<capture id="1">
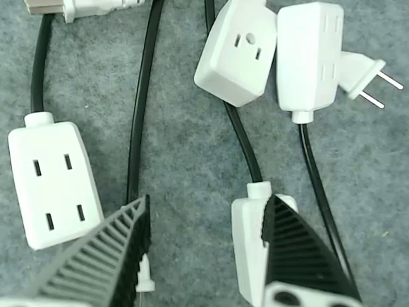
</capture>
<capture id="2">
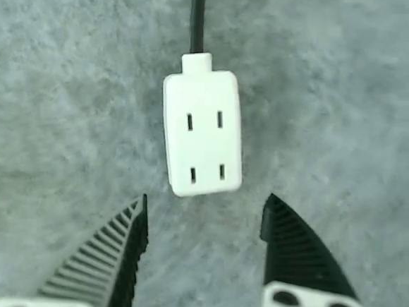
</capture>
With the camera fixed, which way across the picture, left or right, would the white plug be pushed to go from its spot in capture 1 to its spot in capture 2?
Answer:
right
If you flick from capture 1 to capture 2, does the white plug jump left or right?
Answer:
right
